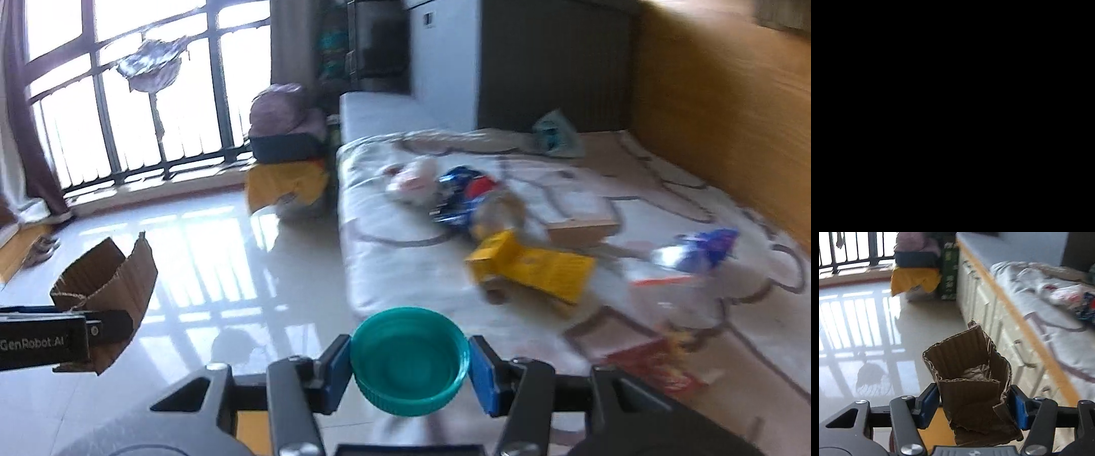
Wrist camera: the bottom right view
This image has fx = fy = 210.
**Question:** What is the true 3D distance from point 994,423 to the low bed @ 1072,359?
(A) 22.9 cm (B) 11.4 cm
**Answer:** A

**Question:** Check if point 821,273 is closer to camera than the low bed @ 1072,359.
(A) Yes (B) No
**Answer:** B

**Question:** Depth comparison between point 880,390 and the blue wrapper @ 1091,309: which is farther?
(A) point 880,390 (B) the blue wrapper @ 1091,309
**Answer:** A

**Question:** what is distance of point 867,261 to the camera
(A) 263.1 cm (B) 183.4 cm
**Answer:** B

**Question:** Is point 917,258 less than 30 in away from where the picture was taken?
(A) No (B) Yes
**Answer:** A

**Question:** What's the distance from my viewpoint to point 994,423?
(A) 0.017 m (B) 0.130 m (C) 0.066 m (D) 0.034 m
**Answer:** B

